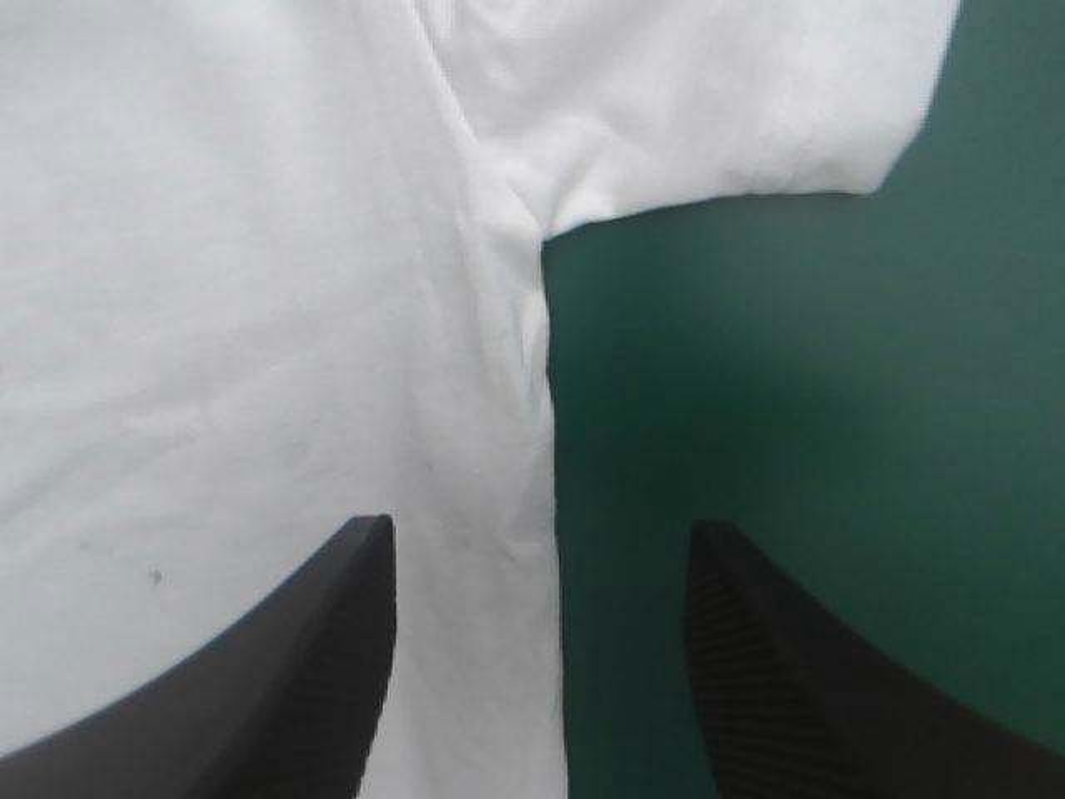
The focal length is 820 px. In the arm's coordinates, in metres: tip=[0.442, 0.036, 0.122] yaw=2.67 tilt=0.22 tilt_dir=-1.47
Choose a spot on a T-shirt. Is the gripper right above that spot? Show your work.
T-shirt: at (278, 208)
Going straight down, the gripper lands at: (562, 491)
Error right in the picture ≈ -0.055 m
Error up in the picture ≈ 0.053 m
Picture right, in the arm's axes = (cos(yaw), sin(yaw)) = (cos(2.67), sin(2.67)) = (-0.891, 0.454)
Picture up, in the arm's axes = (-sin(yaw), cos(yaw)) = (-0.454, -0.891)
Move = error right * picture right + error up * picture up = -0.055 * (-0.891, 0.454) + 0.053 * (-0.454, -0.891) = (0.025, -0.072) m
Target = tip + move = (0.442, 0.036) + (0.025, -0.072) = (0.467, -0.036) m
Distance to move = sqrt(0.025^2 + (-0.072)^2) = 0.076 m
Lined up (within 0.02 m)? 0.076 >= 0.02, so no
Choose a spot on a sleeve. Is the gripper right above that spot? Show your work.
Sleeve: at (611, 107)
Going straight down, the gripper lands at: (562, 491)
Error right in the picture ≈ 0.007 m
Error up in the picture ≈ 0.072 m
Picture right, in the arm's axes = (cos(yaw), sin(yaw)) = (cos(2.67), sin(2.67)) = (-0.891, 0.454)
Picture up, in the arm's axes = (-sin(yaw), cos(yaw)) = (-0.454, -0.891)
Move = error right * picture right + error up * picture up = 0.007 * (-0.891, 0.454) + 0.072 * (-0.454, -0.891) = (-0.039, -0.061) m
Target = tip + move = (0.442, 0.036) + (-0.039, -0.061) = (0.403, -0.025) m
Distance to move = sqrt((-0.039)^2 + (-0.061)^2) = 0.072 m
Lined up (within 0.02 m)? 0.072 >= 0.02, so no
